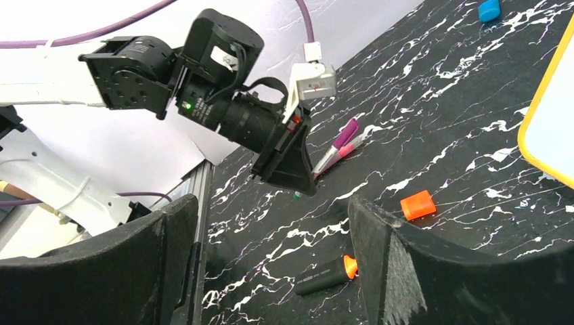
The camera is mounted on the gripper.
**Question:** Suppose a half-photo thumbnail must exclude the orange cap at 417,206. Which half, right or left, should it show?
**Answer:** Left

**Question:** If this image were rotated 180 degrees, which side of the gripper would the orange cap at 417,206 be on, right or left?
**Answer:** Left

